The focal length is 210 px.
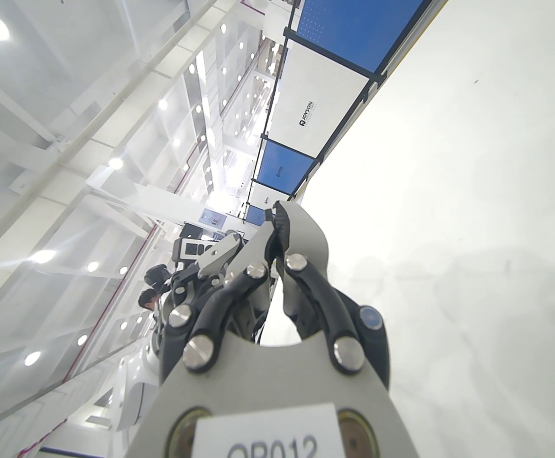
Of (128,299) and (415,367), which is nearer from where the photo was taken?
(415,367)

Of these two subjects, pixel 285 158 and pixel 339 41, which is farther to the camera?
pixel 285 158

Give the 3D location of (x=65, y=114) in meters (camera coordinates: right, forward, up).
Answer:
(-5.053, 4.484, 2.487)

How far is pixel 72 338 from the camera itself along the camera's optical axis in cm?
560.7

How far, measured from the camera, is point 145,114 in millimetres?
5329

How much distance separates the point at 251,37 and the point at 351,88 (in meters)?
8.352

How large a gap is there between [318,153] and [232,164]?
5.252 meters

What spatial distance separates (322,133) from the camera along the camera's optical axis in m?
2.730

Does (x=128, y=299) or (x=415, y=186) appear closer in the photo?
(x=415, y=186)

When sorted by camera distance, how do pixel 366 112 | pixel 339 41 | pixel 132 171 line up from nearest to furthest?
pixel 366 112 → pixel 339 41 → pixel 132 171

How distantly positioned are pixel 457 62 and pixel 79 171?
676.9cm

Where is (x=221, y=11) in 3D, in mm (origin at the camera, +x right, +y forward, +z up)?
(-2005, 6569, 7148)

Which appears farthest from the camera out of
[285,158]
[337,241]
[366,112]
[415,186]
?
[285,158]

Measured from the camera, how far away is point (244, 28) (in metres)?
7.557

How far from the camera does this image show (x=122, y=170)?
5558 millimetres

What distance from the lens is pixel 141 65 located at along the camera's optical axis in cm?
561.1

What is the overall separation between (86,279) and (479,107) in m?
8.078

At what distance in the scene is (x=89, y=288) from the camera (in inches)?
223.76

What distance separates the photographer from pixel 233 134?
749.8cm

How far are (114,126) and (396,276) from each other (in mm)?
7089

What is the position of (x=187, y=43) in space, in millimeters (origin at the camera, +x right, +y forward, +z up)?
(-2902, 6042, 5554)

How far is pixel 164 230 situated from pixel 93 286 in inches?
98.26

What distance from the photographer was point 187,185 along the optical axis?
290.96 inches
